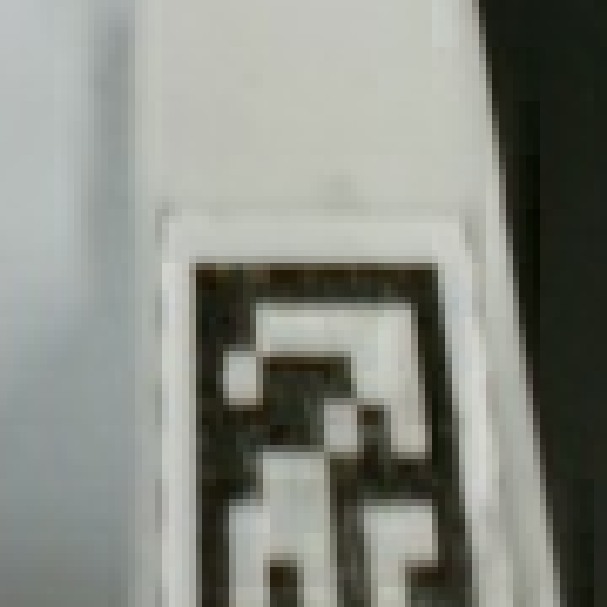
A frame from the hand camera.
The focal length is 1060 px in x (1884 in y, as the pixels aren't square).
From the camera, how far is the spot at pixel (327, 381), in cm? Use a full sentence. The distance from the camera to the spot at pixel (327, 381) is 8.2 centimetres.
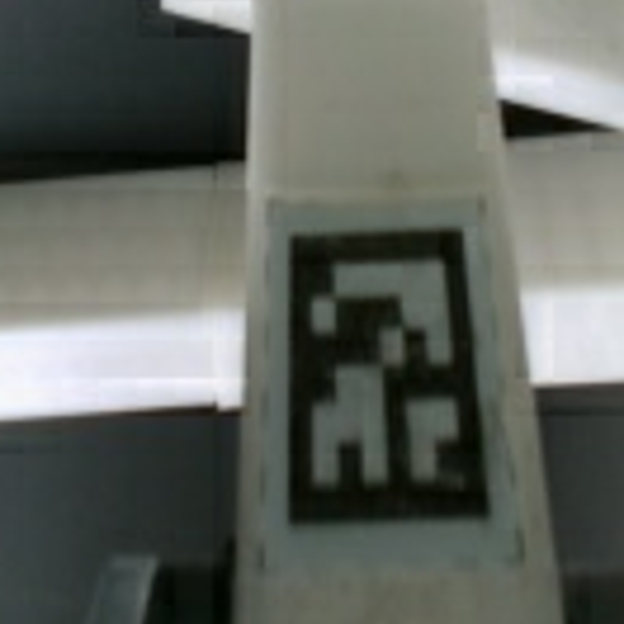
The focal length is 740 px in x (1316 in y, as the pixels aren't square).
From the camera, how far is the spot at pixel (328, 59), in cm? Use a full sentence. The distance from the camera to the spot at pixel (328, 59) is 8.5 centimetres.
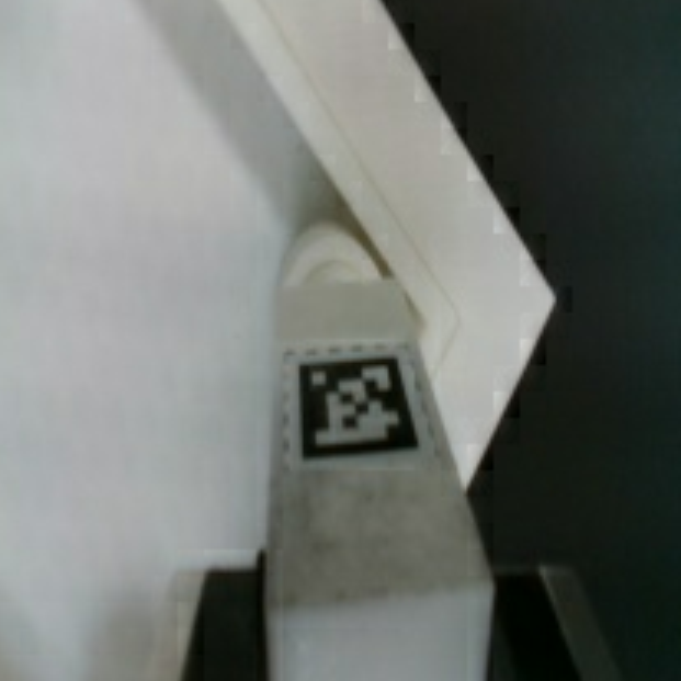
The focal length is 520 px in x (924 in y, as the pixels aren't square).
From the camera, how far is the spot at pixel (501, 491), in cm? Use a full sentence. The distance from the camera to the spot at pixel (501, 491) is 18.6 centimetres.
